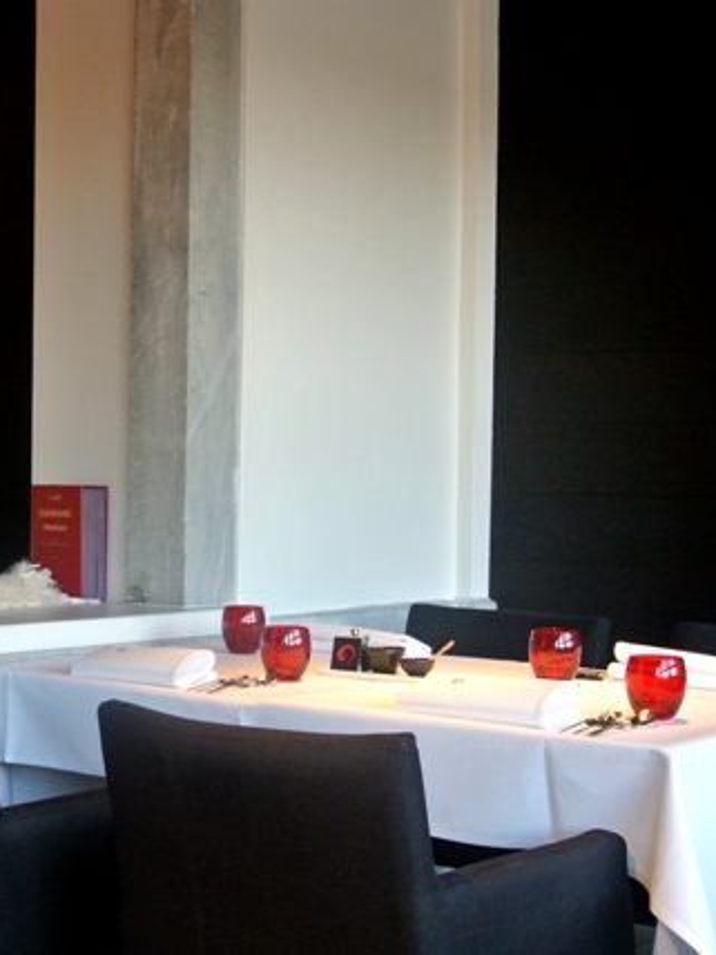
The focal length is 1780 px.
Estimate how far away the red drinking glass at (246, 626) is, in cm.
353.0
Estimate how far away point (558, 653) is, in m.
2.996
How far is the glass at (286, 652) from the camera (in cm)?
309.0
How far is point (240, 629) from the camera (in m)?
3.486
